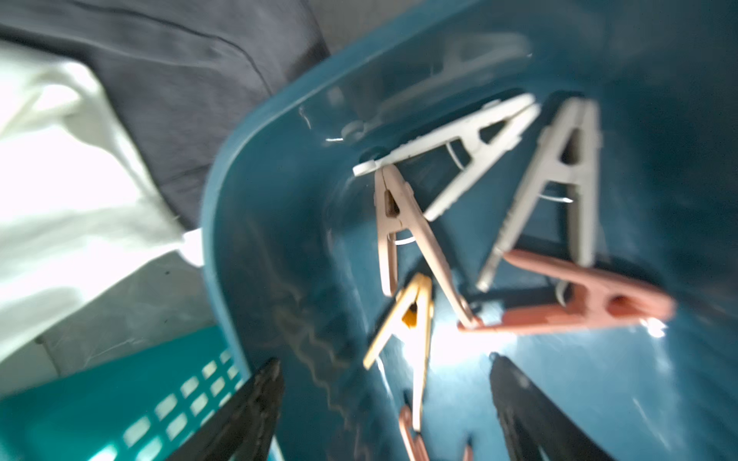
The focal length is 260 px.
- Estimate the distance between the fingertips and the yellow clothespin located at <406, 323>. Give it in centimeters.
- ~3.6 centimeters
